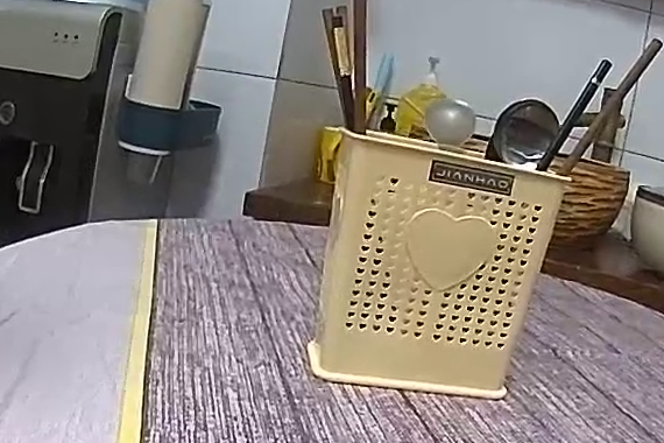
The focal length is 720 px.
Operator: If the cream perforated utensil holder at (435, 238) must leave the photo by the nearest side, which way does it travel, left or right?
Robot: right
Operator: Imagine wiping the image blank with a sideways stroke beginning at the right border. Does the wicker basket at (597, 185) vanish ahead of the centre point?
Robot: yes
